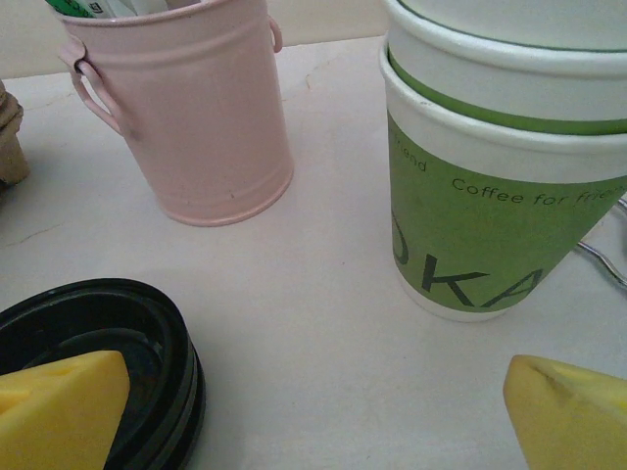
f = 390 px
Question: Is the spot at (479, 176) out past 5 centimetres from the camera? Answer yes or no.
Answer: yes

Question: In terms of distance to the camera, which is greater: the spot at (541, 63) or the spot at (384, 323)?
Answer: the spot at (384, 323)

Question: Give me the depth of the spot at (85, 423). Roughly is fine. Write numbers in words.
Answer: eight centimetres

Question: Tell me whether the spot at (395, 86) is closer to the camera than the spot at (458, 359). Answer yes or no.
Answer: yes

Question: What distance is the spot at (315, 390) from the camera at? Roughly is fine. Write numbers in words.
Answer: sixteen centimetres

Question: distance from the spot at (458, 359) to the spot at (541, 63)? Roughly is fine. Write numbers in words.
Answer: thirteen centimetres

